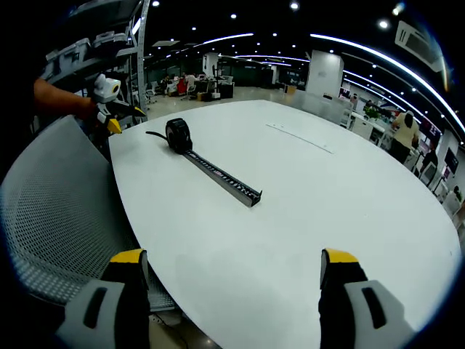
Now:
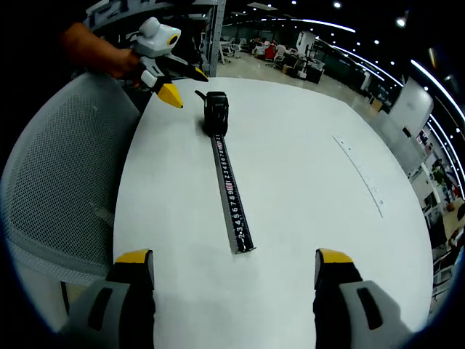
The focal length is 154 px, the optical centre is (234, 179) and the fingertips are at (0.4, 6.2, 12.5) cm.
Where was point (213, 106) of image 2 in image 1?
[177, 128]
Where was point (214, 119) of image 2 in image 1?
[181, 138]
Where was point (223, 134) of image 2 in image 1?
[191, 149]
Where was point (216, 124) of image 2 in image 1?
[183, 142]
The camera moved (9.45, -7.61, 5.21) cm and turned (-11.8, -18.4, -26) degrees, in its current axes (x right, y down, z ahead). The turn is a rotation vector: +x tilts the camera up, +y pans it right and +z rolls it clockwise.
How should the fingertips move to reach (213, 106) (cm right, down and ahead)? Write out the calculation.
In image 1: (177, 128)
Lens distortion: small
With the camera's turn undone = (177, 128) rotated by (11.8, 18.4, 26) degrees = (261, 83)
Disparity in x = 261 - 213 = 48 px
Pixels from centre = 261 - 234 = 27 px
Depth = (focal length · move right - pixels from centre · move ahead) / disparity = (154 · 9.45 - 27 · 5.21) / 48 = (1455.3 - 140.67) / 48 = 1314.63 / 48 = 27.4 cm
Right of the camera ≈ -4.2 cm
Down from the camera ≈ -14.3 cm
Offset = (right, down, depth) - fingertips = (-4.2, -14.3, 27.4) - (0.4, 6.2, 12.5) = (-4.6, -20.5, 14.9) cm
If I closed now, would that point be between the fingertips? no
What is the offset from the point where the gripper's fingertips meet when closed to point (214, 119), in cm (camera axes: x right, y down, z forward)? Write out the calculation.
In image 1: (181, 138)
Lens distortion: small
With the camera's turn undone = (181, 138) rotated by (11.8, 18.4, 26) degrees = (260, 95)
Disparity in x = 260 - 214 = 46 px
Pixels from centre = 260 - 234 = 26 px
Depth = (focal length · move right - pixels from centre · move ahead) / disparity = (154 · 9.45 - 26 · 5.21) / 46 = (1455.3 - 135.46) / 46 = 1319.84 / 46 = 28.7 cm
Right of the camera ≈ -4.0 cm
Down from the camera ≈ -11.9 cm
Offset = (right, down, depth) - fingertips = (-4.0, -11.9, 28.7) - (0.4, 6.2, 12.5) = (-4.4, -18.1, 16.2) cm
If I closed now, would that point be between the fingertips? no
